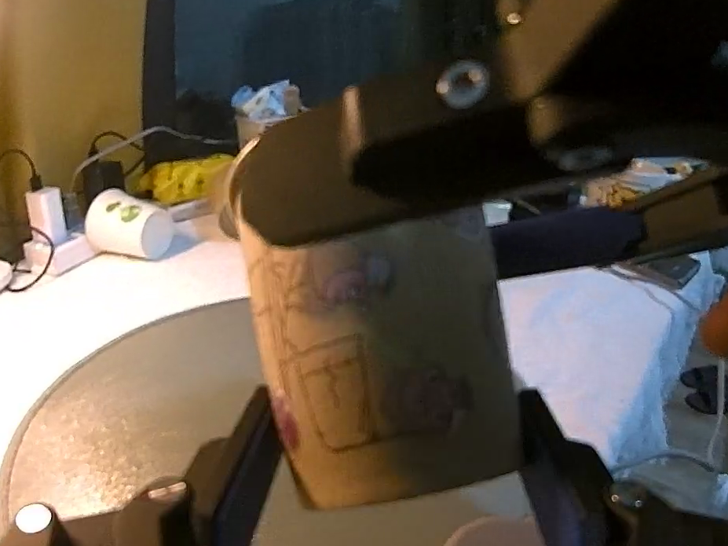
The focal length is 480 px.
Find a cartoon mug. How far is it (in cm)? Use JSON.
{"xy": [382, 333], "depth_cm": 9.5}
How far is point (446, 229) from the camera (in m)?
0.10
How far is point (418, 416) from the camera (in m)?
0.10
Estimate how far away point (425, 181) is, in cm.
5.6
